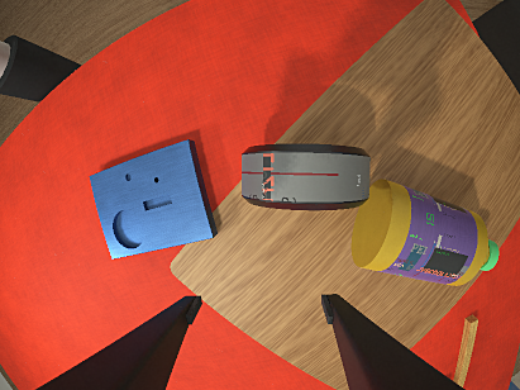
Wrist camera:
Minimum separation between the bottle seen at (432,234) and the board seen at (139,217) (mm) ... 114
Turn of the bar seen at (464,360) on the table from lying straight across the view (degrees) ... 77
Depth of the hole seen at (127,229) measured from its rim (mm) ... 6
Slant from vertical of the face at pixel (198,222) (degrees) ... 90
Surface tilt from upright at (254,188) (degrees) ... 42
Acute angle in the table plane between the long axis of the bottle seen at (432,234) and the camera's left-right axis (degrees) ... 15
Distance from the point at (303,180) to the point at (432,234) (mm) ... 98
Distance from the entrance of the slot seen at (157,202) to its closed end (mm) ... 5
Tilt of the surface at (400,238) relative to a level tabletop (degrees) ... 1
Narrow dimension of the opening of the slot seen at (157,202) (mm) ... 8
